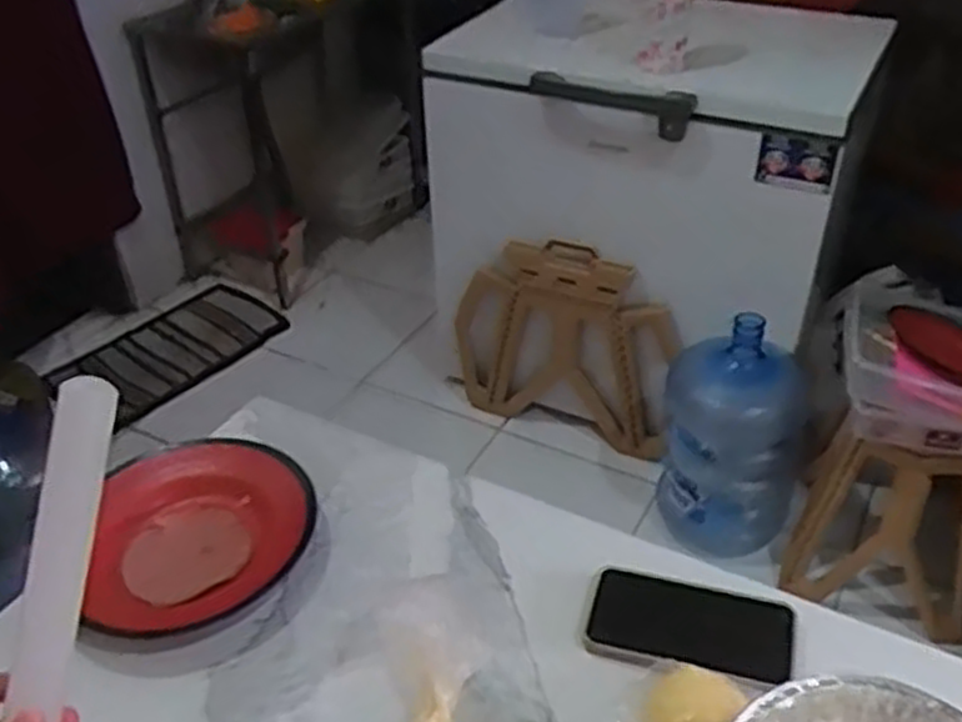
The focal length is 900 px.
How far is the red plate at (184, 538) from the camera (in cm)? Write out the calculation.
Edge pixels: (94, 536), (312, 535)
True size ≈ 18.3 cm
Size in the image = √((312 − 94)² + (536 − 535)²) = 218 px
Depth = focal length × true size / size in the image = 900 × 18.3 / 218 = 75.6 cm
